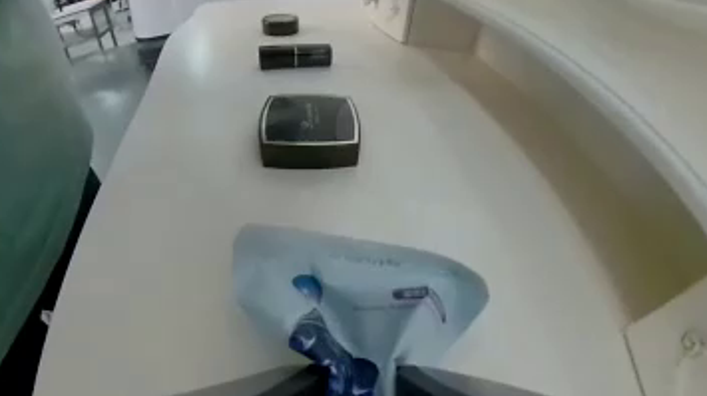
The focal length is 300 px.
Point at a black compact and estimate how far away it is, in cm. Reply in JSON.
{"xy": [305, 134], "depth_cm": 18.4}
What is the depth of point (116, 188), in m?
0.164
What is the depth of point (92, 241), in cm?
13.7
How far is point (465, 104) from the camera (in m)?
0.272
